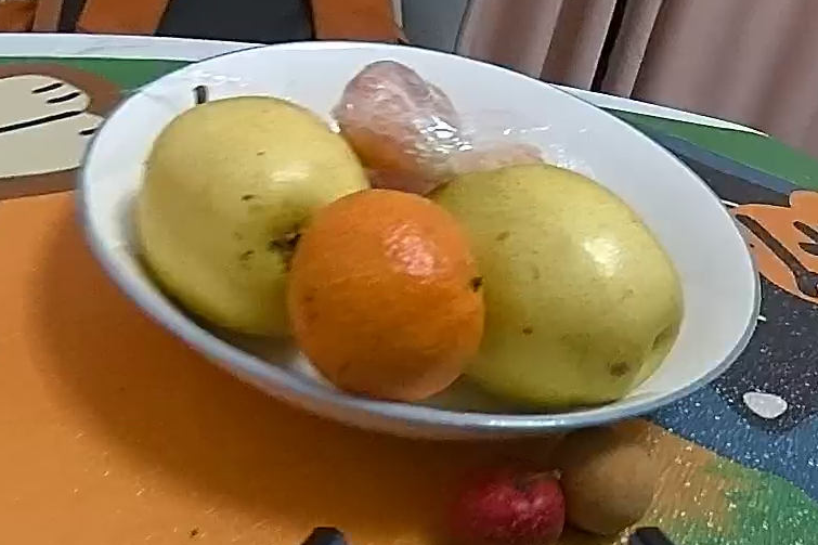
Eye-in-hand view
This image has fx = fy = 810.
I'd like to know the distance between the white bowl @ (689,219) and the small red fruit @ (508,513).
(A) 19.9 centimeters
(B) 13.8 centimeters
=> B
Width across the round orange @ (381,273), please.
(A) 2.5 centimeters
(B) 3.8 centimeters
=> B
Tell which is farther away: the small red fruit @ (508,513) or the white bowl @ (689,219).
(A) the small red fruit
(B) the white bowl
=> B
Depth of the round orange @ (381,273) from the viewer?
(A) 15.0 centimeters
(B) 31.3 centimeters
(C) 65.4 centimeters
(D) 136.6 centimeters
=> A
